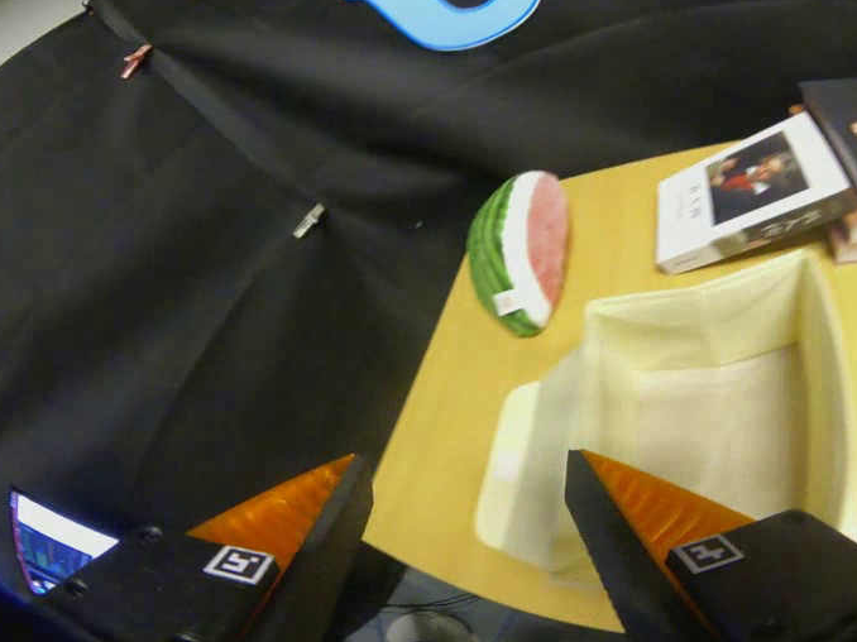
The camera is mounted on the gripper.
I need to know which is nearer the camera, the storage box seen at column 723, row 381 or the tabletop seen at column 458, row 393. The storage box
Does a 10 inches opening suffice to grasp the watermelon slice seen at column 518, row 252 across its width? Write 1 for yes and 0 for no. 1
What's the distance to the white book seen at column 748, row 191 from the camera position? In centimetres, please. ~40.5 centimetres
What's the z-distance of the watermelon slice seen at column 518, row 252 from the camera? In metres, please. ~0.575 metres
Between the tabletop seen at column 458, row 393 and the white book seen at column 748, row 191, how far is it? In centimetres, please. ~53.2 centimetres
